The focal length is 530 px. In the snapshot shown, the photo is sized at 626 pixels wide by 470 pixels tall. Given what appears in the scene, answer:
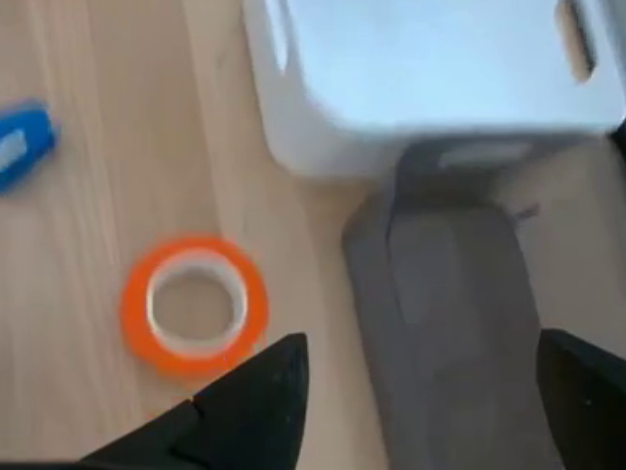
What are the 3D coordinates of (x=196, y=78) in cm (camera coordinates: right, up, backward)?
(-6.0, 8.2, -29.1)

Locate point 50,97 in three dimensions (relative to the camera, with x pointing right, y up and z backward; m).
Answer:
(-0.121, 0.064, -0.264)

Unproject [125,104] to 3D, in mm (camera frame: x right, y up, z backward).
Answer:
(-91, 64, -275)

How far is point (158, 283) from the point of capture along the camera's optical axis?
0.235 metres

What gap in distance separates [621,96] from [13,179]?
1.018ft

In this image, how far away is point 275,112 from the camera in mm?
271

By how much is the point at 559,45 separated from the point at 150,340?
29.0 cm

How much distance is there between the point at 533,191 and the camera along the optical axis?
31.3 centimetres

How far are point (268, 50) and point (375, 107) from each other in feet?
0.222

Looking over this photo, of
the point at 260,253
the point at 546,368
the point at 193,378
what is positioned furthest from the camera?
the point at 260,253

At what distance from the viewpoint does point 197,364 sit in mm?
230

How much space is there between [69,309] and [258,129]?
13.0cm

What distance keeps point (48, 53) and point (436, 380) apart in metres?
0.258

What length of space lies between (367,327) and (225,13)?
190 millimetres

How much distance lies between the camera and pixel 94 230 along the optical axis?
25.4cm

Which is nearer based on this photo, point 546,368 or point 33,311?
point 546,368

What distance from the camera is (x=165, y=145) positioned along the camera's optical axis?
27.6 centimetres

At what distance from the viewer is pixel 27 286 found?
0.786 ft

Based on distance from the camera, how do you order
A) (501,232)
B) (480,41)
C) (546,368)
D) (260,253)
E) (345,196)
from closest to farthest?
(546,368)
(260,253)
(345,196)
(501,232)
(480,41)

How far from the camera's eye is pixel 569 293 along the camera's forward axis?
0.302m

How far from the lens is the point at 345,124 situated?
0.717 feet

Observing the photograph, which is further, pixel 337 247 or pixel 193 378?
pixel 337 247

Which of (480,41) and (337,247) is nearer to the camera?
(337,247)
